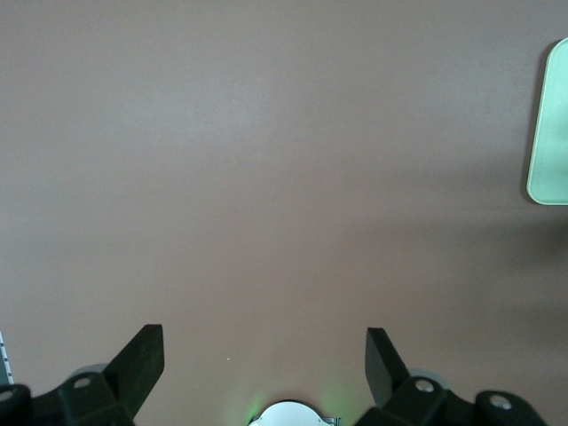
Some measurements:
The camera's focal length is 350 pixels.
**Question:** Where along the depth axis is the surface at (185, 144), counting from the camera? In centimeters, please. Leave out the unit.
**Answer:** 63.2

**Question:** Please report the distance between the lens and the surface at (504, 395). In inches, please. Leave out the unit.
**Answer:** 3.8

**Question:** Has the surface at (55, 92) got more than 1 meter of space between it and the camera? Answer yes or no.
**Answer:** No

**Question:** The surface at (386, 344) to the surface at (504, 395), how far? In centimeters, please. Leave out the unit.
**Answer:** 4.2

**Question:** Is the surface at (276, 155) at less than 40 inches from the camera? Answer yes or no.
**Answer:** Yes

